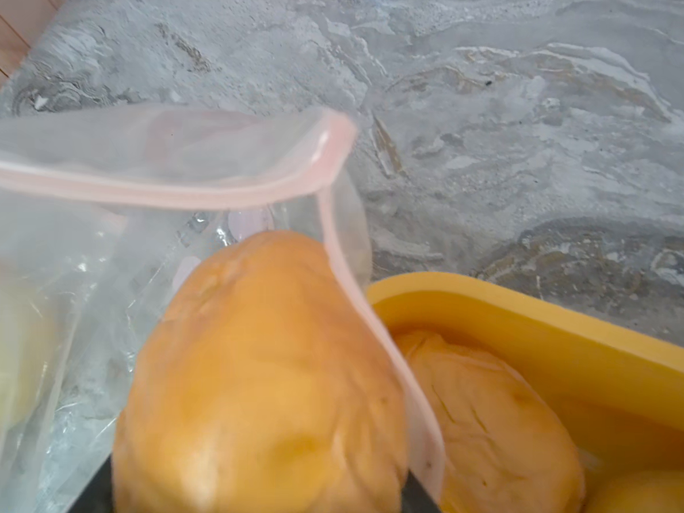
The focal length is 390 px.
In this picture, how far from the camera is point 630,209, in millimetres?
246 millimetres
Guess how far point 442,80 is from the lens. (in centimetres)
29.8 centimetres
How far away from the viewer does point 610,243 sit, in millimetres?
241 millimetres
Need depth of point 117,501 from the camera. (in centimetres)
6.6 centimetres
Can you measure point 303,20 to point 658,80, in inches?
10.0 inches
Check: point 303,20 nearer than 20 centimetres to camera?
no
